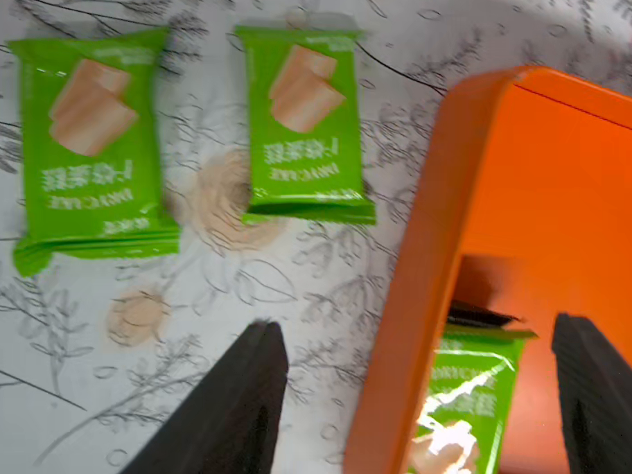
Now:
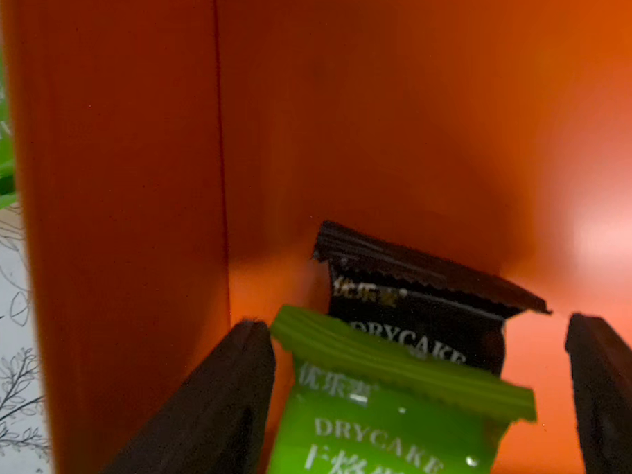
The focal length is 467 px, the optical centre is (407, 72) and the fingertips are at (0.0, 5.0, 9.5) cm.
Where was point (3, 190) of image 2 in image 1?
[254, 211]
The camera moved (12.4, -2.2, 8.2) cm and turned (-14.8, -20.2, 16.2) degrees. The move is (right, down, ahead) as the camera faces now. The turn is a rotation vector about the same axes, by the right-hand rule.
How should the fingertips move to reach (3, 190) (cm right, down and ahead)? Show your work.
Same point in image 1: (254, 211)
Lens distortion: small
With the camera's turn undone = (254, 211) rotated by (14.8, 20.2, -16.2) degrees = (450, 95)
Disparity in x = 450 - 3 = 447 px
Pixels from centre = 450 - 407 = 43 px
Depth = (focal length · move right - pixels from centre · move ahead) / disparity = (467 · 12.4 - 43 · 8.2) / 447 = (5790.8 - 352.6) / 447 = 5438.2 / 447 = 12.2 cm
Right of the camera ≈ -10.6 cm
Down from the camera ≈ 2.9 cm
Offset = (right, down, depth) - fingertips = (-10.6, 2.9, 12.2) - (0.0, 5.0, 9.5) = (-10.6, -2.1, 2.7) cm
Between the fingers? no
